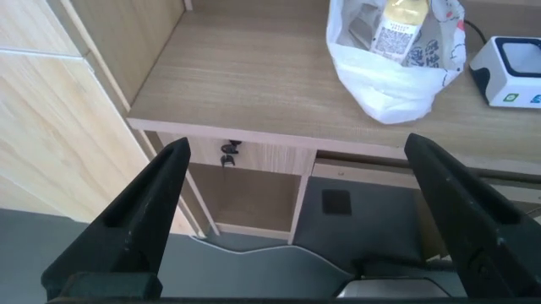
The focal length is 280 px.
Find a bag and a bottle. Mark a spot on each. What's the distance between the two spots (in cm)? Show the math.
Bag: pixel (393, 89), depth: about 42.0 cm
Bottle: pixel (393, 36), depth: about 41.9 cm
Gap across the image: about 8.0 cm
Depth gap = 42.0 - 41.9 = 0.1 cm
Total distance = sqrt(gap across the image^2 + depth gap^2) = sqrt(8.0^2 + 0.1^2) = 8.0 cm
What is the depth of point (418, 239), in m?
1.060
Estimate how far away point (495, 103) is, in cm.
47.1
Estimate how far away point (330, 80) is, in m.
0.508
